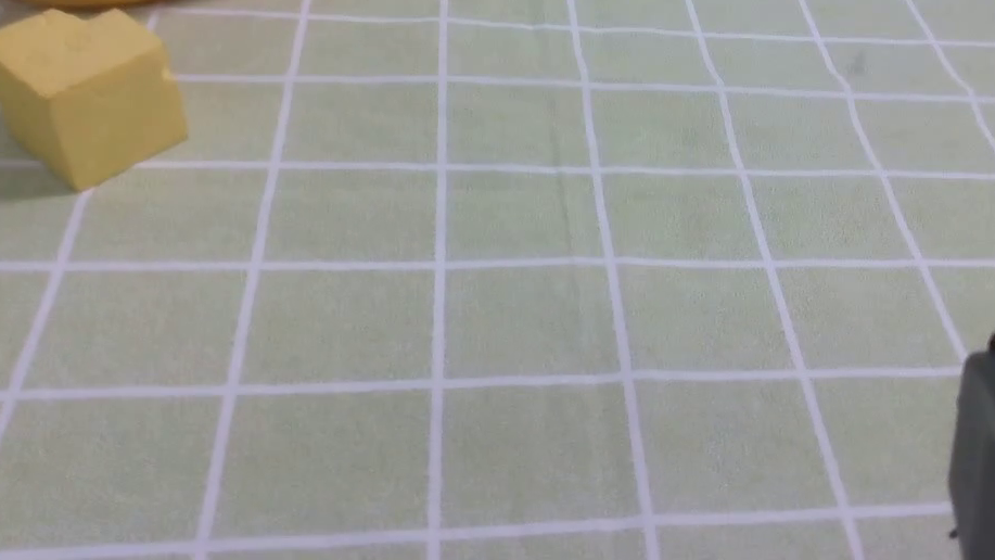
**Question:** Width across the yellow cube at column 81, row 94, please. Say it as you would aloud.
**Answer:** Five centimetres

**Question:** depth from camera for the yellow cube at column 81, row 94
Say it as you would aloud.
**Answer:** Twenty-six centimetres

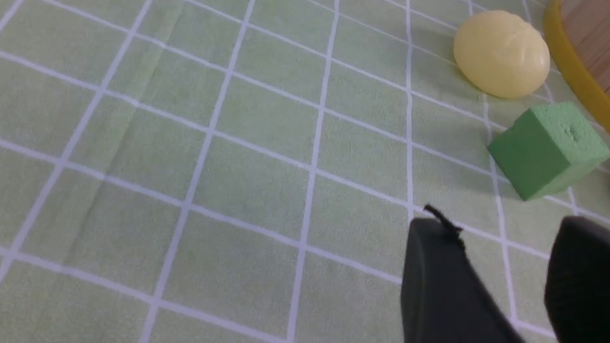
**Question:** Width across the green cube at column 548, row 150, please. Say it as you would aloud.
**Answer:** Five centimetres

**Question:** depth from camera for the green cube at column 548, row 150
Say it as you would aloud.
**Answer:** Twenty-eight centimetres

